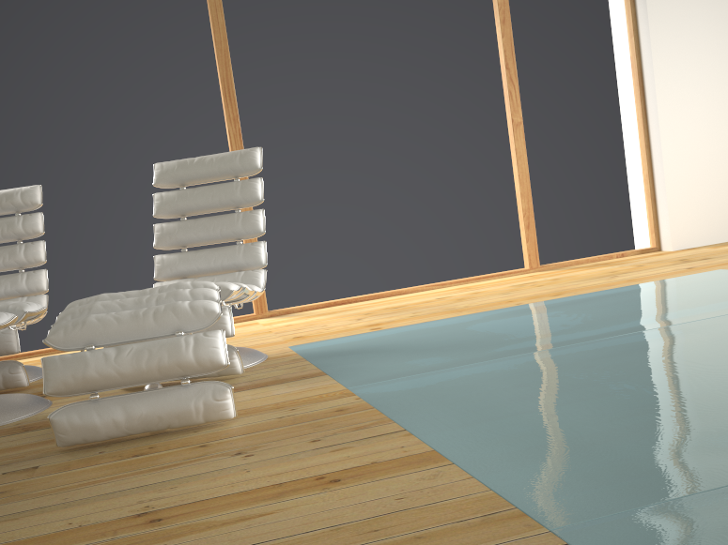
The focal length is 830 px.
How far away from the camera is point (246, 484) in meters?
2.00

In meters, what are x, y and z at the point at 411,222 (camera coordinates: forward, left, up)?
(5.44, -0.31, 0.32)

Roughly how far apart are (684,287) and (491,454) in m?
2.52

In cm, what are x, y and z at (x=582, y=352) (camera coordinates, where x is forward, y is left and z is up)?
(298, -78, -28)

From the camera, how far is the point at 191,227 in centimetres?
394

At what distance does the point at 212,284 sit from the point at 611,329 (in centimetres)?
157

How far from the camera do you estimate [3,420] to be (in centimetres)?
307

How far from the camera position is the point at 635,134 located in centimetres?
586

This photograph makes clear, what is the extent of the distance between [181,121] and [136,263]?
90 centimetres

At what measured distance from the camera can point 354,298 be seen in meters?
5.34

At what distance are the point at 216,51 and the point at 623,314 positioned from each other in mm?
2884

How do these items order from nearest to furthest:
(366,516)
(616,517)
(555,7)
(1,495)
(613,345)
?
(616,517), (366,516), (1,495), (613,345), (555,7)

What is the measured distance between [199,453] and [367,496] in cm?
70

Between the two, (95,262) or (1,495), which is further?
(95,262)

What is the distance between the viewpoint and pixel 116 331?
8.59ft

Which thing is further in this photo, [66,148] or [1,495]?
[66,148]

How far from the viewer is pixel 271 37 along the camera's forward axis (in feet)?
16.8

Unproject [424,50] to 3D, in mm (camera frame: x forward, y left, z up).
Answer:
(5412, -387, 1438)

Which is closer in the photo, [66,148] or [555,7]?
[66,148]

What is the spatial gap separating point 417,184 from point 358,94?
692mm

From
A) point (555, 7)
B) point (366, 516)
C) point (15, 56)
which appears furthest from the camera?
point (555, 7)

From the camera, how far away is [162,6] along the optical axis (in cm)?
495

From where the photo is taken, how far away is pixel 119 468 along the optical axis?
228 centimetres
